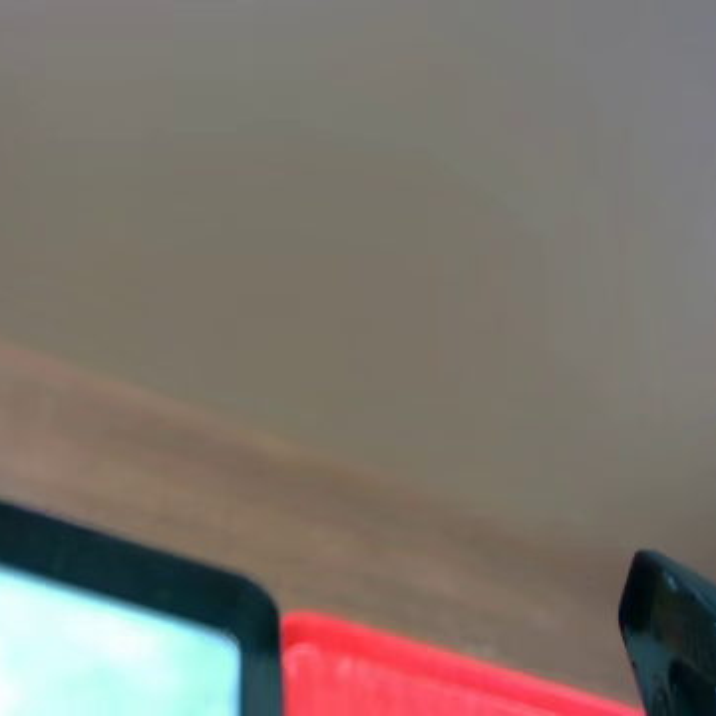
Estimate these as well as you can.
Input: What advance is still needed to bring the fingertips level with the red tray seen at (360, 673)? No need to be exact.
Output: roughly 199 millimetres
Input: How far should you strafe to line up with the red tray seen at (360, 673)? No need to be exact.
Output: 37 millimetres right
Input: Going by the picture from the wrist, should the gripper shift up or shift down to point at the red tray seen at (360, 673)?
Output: down
